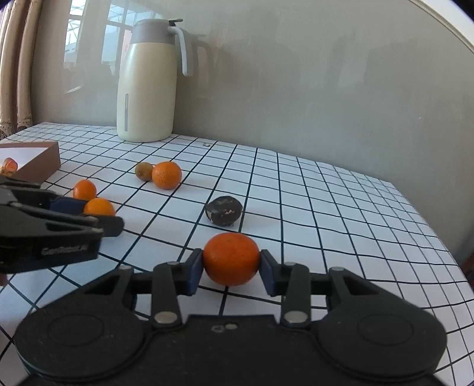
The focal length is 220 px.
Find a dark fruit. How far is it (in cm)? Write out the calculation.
Position in the image: (224, 210)
Edge pixels: (210, 219), (239, 201)
Apparent size = sqrt((239 - 210)**2 + (219 - 201)**2) = 34 px
Real size ~ 3.7 cm
Distance = focal length * real size / apparent size = 220 * 3.7 / 34 = 23.9 cm
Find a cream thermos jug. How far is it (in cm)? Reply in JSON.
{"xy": [147, 79], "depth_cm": 37.1}
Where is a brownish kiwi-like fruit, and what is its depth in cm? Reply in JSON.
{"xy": [144, 169], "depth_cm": 28.9}
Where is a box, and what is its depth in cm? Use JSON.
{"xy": [43, 161], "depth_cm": 24.4}
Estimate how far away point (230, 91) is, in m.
0.470
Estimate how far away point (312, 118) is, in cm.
46.9
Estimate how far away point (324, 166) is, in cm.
48.2
